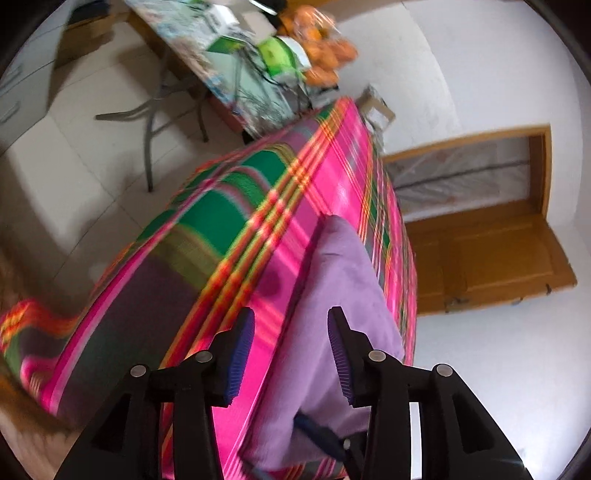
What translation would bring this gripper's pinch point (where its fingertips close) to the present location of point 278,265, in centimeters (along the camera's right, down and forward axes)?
(-1.2, -2.6, 3.8)

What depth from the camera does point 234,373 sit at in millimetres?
76

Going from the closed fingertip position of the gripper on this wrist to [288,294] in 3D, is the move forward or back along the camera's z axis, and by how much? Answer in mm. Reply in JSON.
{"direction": "forward", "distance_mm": 43}

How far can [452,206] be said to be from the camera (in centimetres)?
175.2

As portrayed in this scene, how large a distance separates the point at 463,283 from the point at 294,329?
1608 mm

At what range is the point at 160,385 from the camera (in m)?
0.06

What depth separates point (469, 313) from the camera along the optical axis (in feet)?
4.13

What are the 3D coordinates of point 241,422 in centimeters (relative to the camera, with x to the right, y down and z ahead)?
(-3.4, 10.8, 11.3)

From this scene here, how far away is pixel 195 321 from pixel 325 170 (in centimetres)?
22.4

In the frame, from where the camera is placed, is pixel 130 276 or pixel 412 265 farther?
pixel 412 265

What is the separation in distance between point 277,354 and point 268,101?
1.563 feet

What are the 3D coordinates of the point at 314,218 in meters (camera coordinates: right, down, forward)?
(0.020, -0.035, 0.222)

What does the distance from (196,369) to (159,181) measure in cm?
90.4

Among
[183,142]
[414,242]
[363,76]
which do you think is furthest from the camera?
[414,242]

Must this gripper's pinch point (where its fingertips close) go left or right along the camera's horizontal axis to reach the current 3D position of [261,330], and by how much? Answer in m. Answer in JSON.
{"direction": "left", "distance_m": 0.022}

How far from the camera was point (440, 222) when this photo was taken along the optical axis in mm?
1777

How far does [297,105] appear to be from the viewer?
0.51 metres

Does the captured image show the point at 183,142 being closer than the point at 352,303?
No

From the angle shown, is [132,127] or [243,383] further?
[132,127]

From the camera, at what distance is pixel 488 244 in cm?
129.6

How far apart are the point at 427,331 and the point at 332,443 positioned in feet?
5.42

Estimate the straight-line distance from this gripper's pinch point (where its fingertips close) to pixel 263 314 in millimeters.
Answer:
28

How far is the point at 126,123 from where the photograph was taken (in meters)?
0.60

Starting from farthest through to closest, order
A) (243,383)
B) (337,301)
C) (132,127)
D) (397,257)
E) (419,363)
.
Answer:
1. (419,363)
2. (132,127)
3. (397,257)
4. (337,301)
5. (243,383)

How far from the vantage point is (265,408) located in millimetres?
125

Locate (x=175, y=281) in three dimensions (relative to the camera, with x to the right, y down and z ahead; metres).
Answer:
(-0.060, 0.014, 0.104)

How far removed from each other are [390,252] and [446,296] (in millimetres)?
1178
